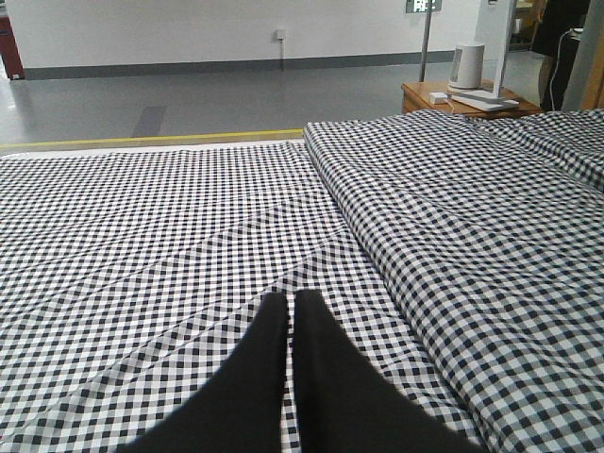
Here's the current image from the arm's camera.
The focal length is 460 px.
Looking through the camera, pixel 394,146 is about 123 cm away.
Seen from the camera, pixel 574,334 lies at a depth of 60 cm.
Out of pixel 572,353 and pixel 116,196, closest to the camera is pixel 572,353.
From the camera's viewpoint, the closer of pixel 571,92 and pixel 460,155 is pixel 460,155.
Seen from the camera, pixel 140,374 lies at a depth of 67 cm.
